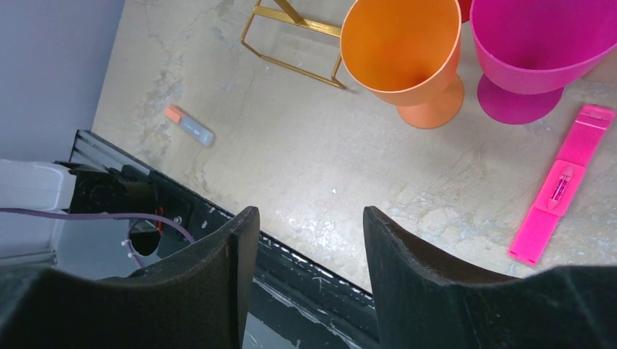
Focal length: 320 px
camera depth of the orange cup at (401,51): 28.2cm.
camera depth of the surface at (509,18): 22.8cm.
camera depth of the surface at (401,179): 37.2cm.
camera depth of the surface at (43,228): 69.5cm.
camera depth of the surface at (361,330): 38.2cm.
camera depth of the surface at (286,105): 44.9cm.
